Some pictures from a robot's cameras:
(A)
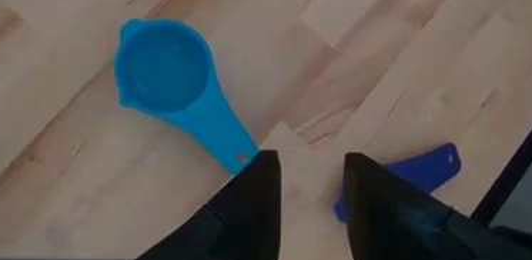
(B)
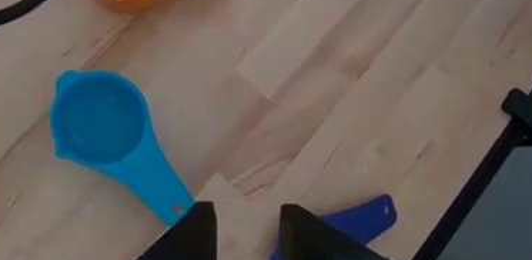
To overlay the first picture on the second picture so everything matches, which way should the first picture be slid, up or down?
Down.
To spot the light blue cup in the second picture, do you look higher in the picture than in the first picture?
No.
